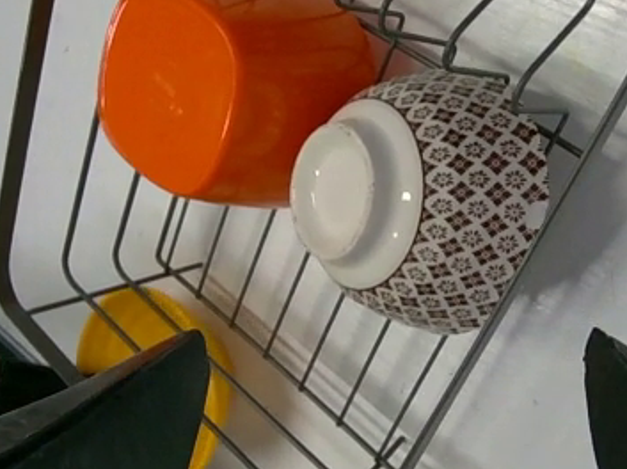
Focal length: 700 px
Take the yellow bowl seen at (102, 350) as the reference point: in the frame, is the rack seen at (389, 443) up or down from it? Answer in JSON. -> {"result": "down"}
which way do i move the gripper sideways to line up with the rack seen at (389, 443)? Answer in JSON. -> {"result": "left"}
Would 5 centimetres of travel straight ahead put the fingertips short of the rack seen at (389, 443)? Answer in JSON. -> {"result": true}
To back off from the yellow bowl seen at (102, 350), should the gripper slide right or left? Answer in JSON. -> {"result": "right"}
